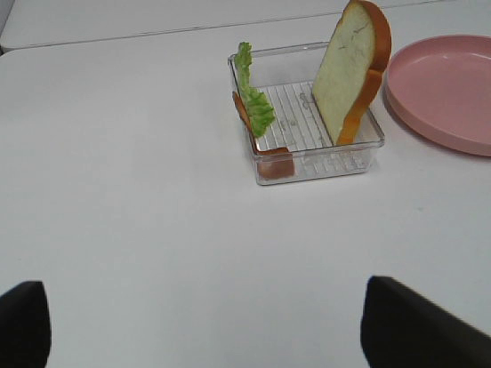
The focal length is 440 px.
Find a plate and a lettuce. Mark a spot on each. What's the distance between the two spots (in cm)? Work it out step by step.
Plate: at (438, 77), depth ≈ 56.4 cm
Lettuce: at (258, 108), depth ≈ 50.0 cm
Difference in the image plane ≈ 24.2 cm
Depth difference = 56.4 - 50.0 = 6.4 cm
Straight-line distance = sqrt(difference in the image plane^2 + depth difference^2) = sqrt(24.2^2 + 6.4^2) = 25.0 cm
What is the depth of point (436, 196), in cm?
45.0
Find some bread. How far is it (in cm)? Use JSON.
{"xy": [347, 82], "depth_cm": 46.7}
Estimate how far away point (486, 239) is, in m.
0.412
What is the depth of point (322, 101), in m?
0.528
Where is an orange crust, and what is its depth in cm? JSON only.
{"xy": [382, 39], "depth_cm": 41.4}
